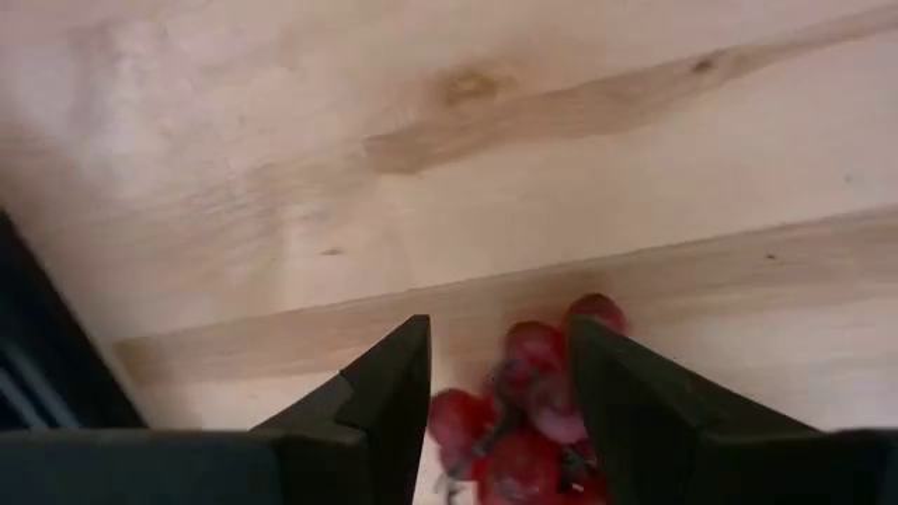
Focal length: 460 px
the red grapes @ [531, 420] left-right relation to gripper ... right
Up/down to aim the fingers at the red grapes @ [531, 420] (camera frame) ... down
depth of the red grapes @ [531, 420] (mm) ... 121
